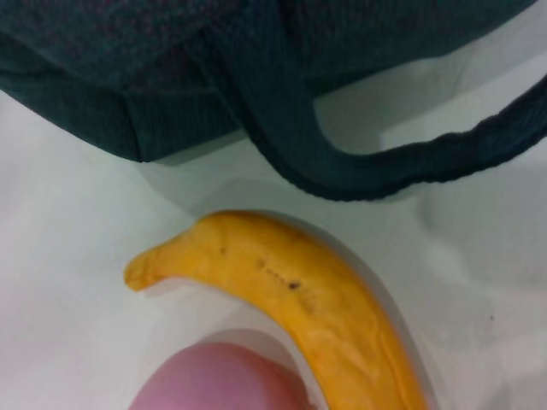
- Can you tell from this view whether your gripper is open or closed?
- No, the gripper's fingers can't be made out clearly enough in this view to tell.
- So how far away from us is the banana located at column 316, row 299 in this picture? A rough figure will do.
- 182 mm.
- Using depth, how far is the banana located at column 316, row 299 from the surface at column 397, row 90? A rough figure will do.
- 120 mm.
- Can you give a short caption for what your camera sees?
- Fruit beside a dark fabric bag
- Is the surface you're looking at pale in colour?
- Yes, the surface is whitish.
